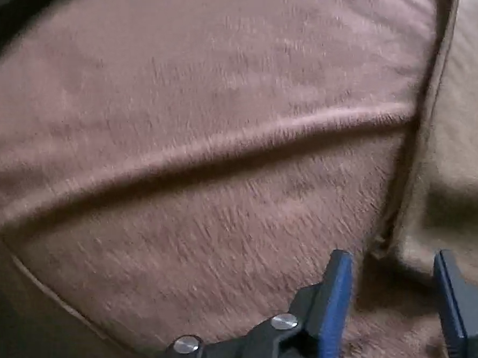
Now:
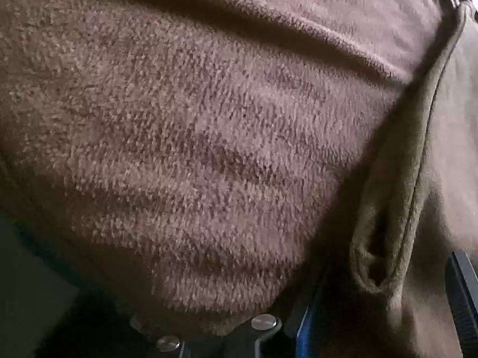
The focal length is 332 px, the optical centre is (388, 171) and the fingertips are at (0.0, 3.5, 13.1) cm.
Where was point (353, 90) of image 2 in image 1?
[370, 155]
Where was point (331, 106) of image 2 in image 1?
[354, 184]
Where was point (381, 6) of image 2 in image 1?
[370, 44]
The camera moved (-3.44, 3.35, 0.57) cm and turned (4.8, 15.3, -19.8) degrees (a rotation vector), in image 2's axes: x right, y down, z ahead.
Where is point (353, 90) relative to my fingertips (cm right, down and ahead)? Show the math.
Match in image 1: (370, 155)
Lens distortion: small
Without the rotation = (370, 155) rotated by (-4.8, -15.3, 19.8) degrees = (282, 161)
Disparity in x = 282 - 353 = -71 px
Pixels from centre = 282 - 388 = -106 px
Depth = (focal length * move right - pixels from centre * move ahead) / disparity = (332 * (-3.44) - (-106) * 0.57) / (-71) = (-1142.08 - (-60.42)) / (-71) = -1081.66 / (-71) = 15.2 cm
Right of the camera = (x - centre x) * depth / focal length = (353 - 388) * 15.2 / 332 = -1.6 cm
Down from the camera = (y - centre y) * depth / focal length = (90 - 171) * 15.2 / 332 = -3.7 cm
From the fingertips = (right, down, depth) - fingertips = (-1.6, -3.7, 15.2) - (0.0, 3.5, 13.1) = (-1.6, -7.2, 2.1) cm
If I closed now, would that point be between the fingertips? no
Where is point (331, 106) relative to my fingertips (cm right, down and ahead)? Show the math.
Match in image 1: (354, 184)
Lens distortion: small
Without the rotation = (354, 184) rotated by (-4.8, -15.3, 19.8) degrees = (253, 184)
Disparity in x = 253 - 331 = -78 px
Pixels from centre = 253 - 388 = -135 px
Depth = (focal length * move right - pixels from centre * move ahead) / disparity = (332 * (-3.44) - (-135) * 0.57) / (-78) = (-1142.08 - (-76.95)) / (-78) = -1065.13 / (-78) = 13.7 cm
Right of the camera = (x - centre x) * depth / focal length = (331 - 388) * 13.7 / 332 = -2.4 cm
Down from the camera = (y - centre y) * depth / focal length = (106 - 171) * 13.7 / 332 = -2.7 cm
From the fingertips = (right, down, depth) - fingertips = (-2.4, -2.7, 13.7) - (0.0, 3.5, 13.1) = (-2.4, -6.2, 0.6) cm
If I closed now, would that point be between the fingertips? no
